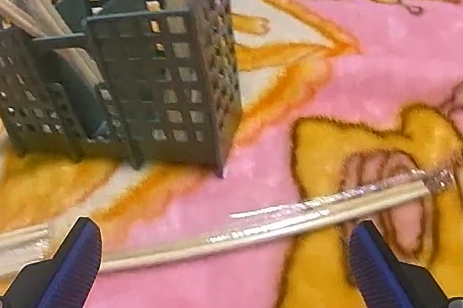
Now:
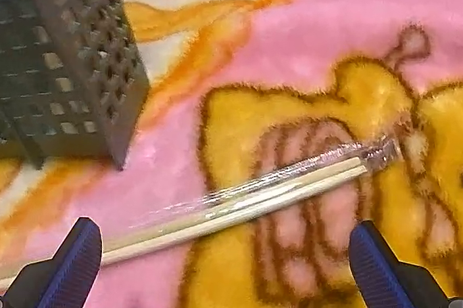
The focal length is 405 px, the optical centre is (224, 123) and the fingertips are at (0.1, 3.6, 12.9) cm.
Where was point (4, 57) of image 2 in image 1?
[139, 64]
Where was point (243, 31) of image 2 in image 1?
[325, 73]
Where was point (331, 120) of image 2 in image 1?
[399, 152]
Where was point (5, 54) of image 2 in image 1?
[141, 62]
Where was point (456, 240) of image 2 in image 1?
out of view
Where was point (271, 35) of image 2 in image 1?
[348, 79]
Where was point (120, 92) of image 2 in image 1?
[226, 111]
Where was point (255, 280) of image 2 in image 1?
[344, 271]
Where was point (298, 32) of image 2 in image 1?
[371, 79]
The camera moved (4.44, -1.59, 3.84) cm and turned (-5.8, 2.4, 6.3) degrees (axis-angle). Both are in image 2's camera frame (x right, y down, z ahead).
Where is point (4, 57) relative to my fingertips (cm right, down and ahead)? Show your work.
Match in image 1: (139, 64)
Lens distortion: too large to triangulate
Estimated depth ≈ 16.6 cm
Right of the camera ≈ -10.2 cm
Down from the camera ≈ -3.1 cm
Offset = (right, down, depth) − fingertips = (-10.2, -3.1, 16.6) − (0.1, 3.6, 12.9) = (-10.3, -6.7, 3.7) cm
Is that point where the fingertips would close? no
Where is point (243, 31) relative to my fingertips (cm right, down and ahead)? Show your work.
Match in image 1: (325, 73)
Lens distortion: small
Without the rotation = (325, 73) rotated by (5.8, -2.4, -6.3) degrees = (301, 21)
Parallax in x = 301 − 243 = 58 px
Pixels from centre = 301 − 224 = 77 px
Depth = (focal length × move right − pixels from centre × move ahead) / parallax = (405 × 4.44 − 77 × 3.84) / 58 = (1798.2 − 295.68) / 58 = 1502.52 / 58 = 25.9 cm
Right of the camera = (x − centre x) × depth / focal length = (243 − 224) × 25.9 / 405 = 1.2 cm
Down from the camera = (y − centre y) × depth / focal length = (31 − 123) × 25.9 / 405 = -5.9 cm
Offset = (right, down, depth) − fingertips = (1.2, -5.9, 25.9) − (0.1, 3.6, 12.9) = (1.1, -9.5, 13.0) cm
Is that point where the fingertips would close? no
